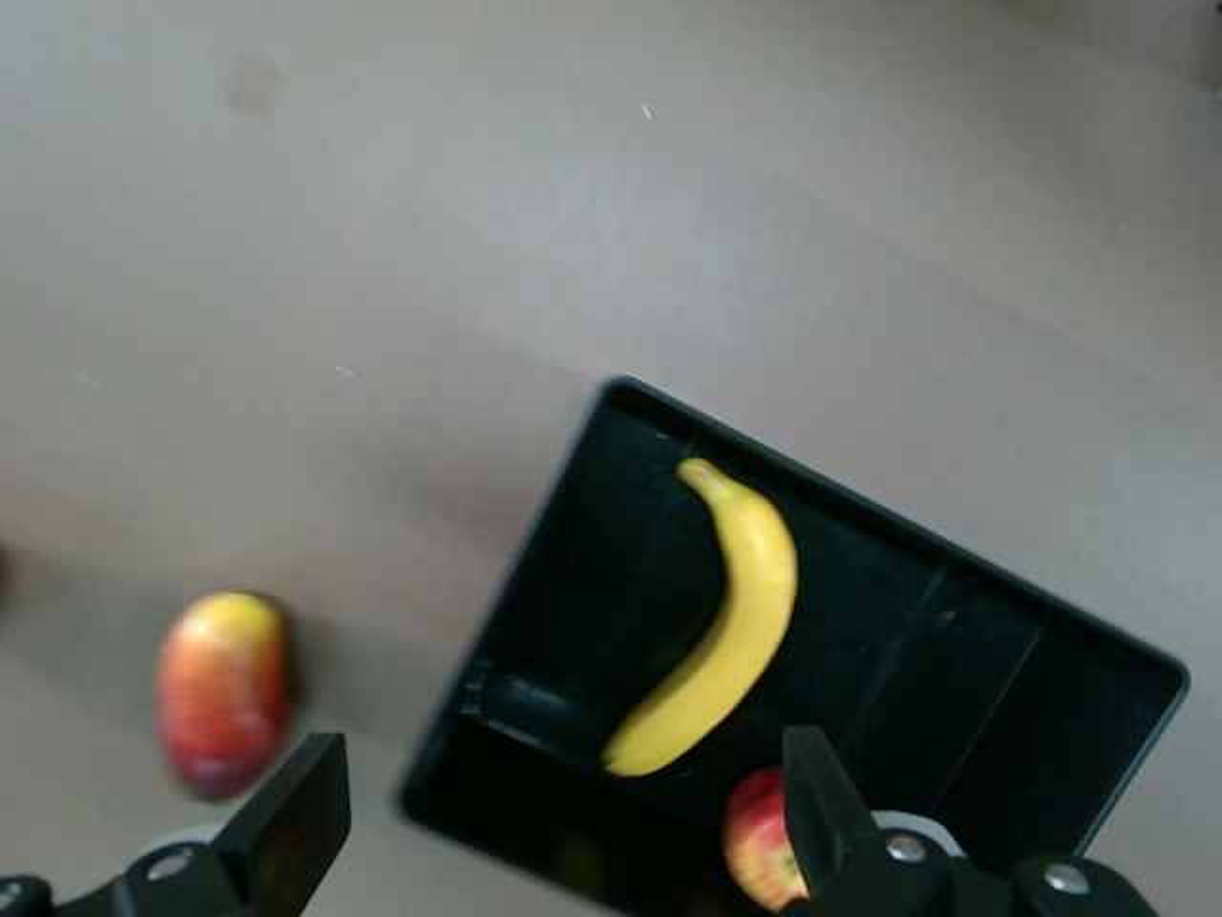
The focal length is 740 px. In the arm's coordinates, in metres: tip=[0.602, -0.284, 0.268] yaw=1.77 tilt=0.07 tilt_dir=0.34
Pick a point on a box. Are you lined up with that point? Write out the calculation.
Box: at (575, 575)
Where the gripper would land: (595, 499)
Gap right in the picture ≈ -0.012 m
Gap up in the picture ≈ -0.046 m
Picture right, in the arm's axes = (cos(yaw), sin(yaw)) = (cos(1.77), sin(1.77)) = (-0.198, 0.980)
Picture up, in the arm's axes = (-sin(yaw), cos(yaw)) = (-0.980, -0.198)
Move = gap right × picture right + gap up × picture up = -0.012 × (-0.198, 0.980) + (-0.046) × (-0.980, -0.198) = (0.047, -0.003) m
Goal = tip + move = (0.602, -0.284) + (0.047, -0.003) = (0.649, -0.287) m
Distance to move = √(0.047² + (-0.003)²) = 0.047 m
Lined up (within 0.02 m)? 0.047 ≥ 0.02, so no
